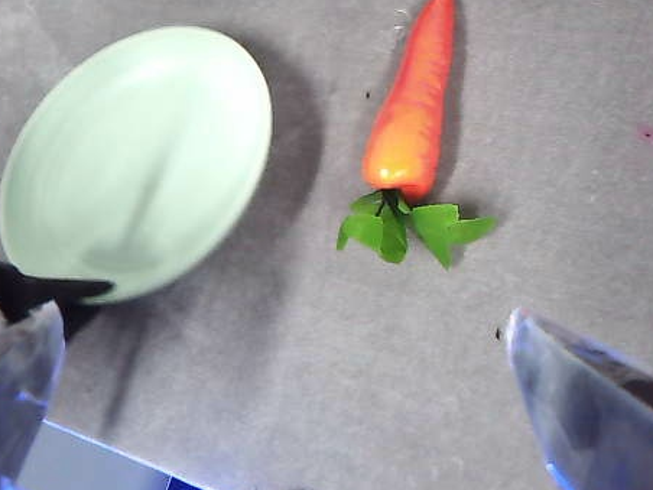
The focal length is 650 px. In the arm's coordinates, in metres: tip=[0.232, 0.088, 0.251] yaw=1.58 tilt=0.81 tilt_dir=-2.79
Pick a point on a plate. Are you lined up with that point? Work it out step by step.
Plate: pixel (142, 152)
Going straight down, the gripper lands at: (432, 411)
Error right in the picture: about -0.183 m
Error up in the picture: about 0.171 m
Picture right, in the arm's axes = (cos(yaw), sin(yaw)) = (cos(1.58), sin(1.58)) = (-0.009, 1.000)
Picture up, in the arm's axes = (-sin(yaw), cos(yaw)) = (-1.000, -0.009)
Move = error right * picture right + error up * picture up = -0.183 * (-0.009, 1.000) + 0.171 * (-1.000, -0.009) = (-0.169, -0.185) m
New position = tip + move = (0.232, 0.088) + (-0.169, -0.185) = (0.063, -0.097) m
Distance to move = sqrt((-0.169)^2 + (-0.185)^2) = 0.251 m
Lined up (within 0.02 m)? 0.251 >= 0.02, so no
